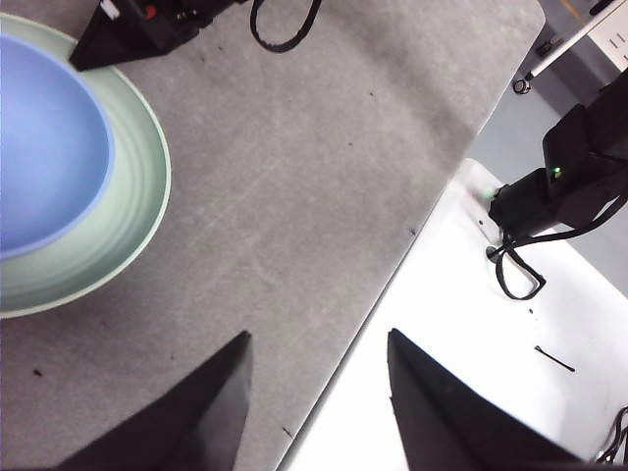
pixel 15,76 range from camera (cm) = 28.1
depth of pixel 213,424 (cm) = 8.9
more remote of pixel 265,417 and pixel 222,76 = pixel 222,76
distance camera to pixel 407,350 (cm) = 10.5
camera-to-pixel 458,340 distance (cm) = 41.1
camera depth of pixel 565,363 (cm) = 46.8
